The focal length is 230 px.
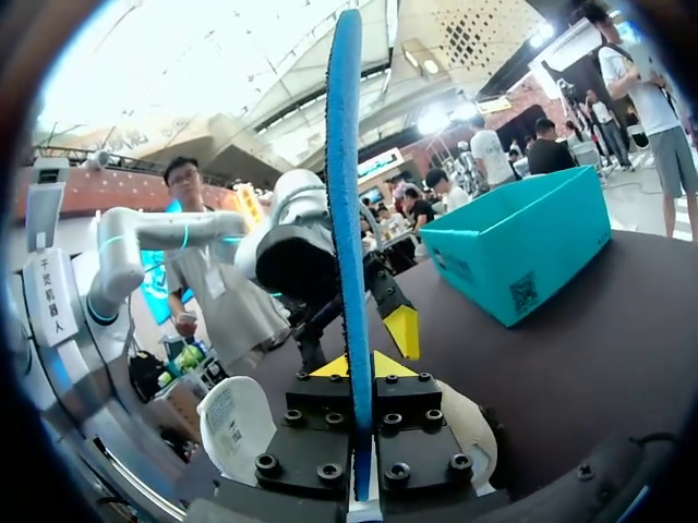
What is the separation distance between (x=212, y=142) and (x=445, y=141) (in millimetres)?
6214

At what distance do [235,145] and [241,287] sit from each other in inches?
207.31

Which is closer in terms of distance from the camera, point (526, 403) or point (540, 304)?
point (526, 403)

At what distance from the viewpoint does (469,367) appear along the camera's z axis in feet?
0.807

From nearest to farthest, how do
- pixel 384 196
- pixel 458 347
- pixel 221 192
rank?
pixel 458 347 < pixel 221 192 < pixel 384 196

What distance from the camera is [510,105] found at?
3.929 metres

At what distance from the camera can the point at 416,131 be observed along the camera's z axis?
5934 mm

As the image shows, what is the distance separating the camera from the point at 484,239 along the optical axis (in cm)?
24.1

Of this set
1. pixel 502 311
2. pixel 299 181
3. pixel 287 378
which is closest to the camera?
pixel 502 311

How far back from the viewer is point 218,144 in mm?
4078

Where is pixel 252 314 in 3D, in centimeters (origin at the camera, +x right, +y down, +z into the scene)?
(-48.2, 19.9, 88.9)

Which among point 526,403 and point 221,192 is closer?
point 526,403

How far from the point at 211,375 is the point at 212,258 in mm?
1426

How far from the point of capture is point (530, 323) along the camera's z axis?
24.2cm

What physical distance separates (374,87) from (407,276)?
21.150 ft

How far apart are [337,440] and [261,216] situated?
542.0 centimetres

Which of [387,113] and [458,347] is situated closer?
[458,347]

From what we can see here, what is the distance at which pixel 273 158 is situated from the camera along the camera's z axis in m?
5.751

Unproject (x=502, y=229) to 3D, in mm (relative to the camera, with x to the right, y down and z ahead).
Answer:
(163, -46, 236)

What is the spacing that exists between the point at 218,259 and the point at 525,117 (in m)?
6.826

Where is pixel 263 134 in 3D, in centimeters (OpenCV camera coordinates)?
(-267.5, -352.2, 488.9)

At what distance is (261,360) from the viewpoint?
69.9cm

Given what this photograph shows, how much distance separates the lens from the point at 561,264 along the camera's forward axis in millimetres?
240
